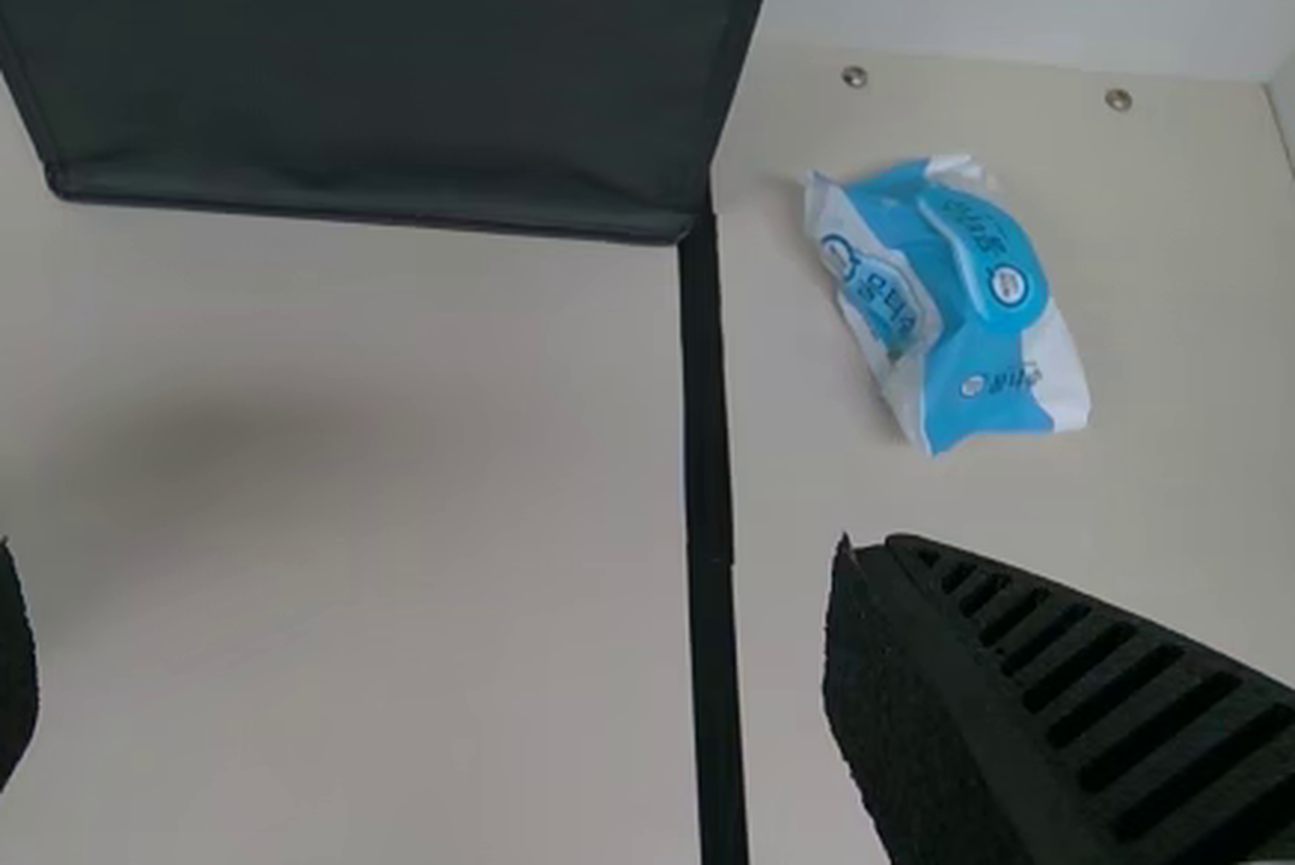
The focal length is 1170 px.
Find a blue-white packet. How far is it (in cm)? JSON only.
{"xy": [948, 307], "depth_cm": 46.5}
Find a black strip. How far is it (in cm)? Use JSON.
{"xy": [699, 263], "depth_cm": 53.5}
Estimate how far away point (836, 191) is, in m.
0.496
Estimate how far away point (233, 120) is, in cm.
48.3
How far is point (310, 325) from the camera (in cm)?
50.4
